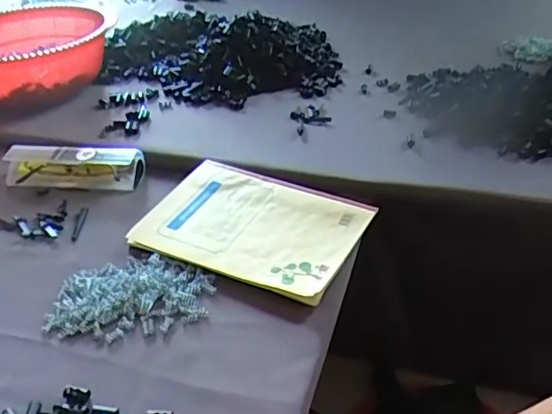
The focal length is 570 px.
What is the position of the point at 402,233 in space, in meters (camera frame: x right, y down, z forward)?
(0.134, 0.028, 0.595)

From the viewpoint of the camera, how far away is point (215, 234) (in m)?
0.561

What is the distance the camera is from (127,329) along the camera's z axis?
48.3cm

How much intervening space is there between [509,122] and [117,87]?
0.559 meters

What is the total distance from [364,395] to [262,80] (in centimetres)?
47.7

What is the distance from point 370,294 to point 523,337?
0.213 meters

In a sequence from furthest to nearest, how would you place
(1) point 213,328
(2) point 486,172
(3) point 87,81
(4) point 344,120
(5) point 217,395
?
1. (3) point 87,81
2. (4) point 344,120
3. (2) point 486,172
4. (1) point 213,328
5. (5) point 217,395

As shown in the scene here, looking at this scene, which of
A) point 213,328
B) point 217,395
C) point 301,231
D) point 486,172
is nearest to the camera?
point 217,395

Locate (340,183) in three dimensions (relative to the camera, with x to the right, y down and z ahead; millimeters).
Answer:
(70, -26, 615)

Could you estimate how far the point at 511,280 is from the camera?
0.647 meters

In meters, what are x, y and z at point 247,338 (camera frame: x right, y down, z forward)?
(-0.023, 0.108, 0.468)

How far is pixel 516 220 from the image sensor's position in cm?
58.4

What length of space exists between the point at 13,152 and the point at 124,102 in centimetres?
18.2

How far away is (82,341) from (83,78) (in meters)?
0.502

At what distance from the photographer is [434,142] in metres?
0.677

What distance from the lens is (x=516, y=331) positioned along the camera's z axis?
27.61 inches

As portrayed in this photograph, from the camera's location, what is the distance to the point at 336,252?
526 mm

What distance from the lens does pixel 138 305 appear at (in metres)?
0.497

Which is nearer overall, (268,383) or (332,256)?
(268,383)

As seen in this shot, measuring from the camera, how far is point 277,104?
787mm

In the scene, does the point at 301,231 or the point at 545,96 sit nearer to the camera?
the point at 301,231

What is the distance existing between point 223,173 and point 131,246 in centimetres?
13.5

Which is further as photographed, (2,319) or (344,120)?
(344,120)
